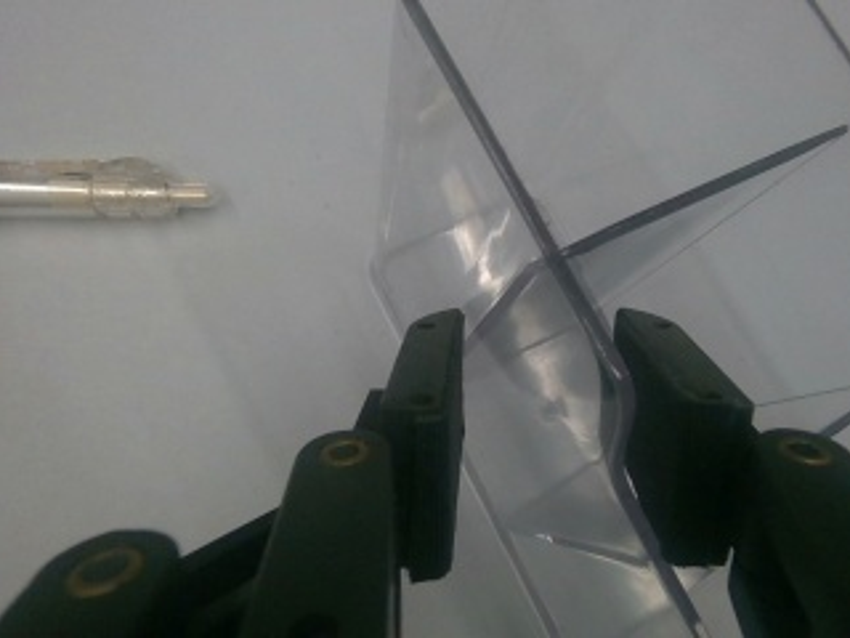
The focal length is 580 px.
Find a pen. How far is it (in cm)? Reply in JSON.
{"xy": [120, 187], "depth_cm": 15.2}
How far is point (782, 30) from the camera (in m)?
0.23
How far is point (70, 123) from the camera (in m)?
0.16
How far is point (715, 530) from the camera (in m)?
0.07
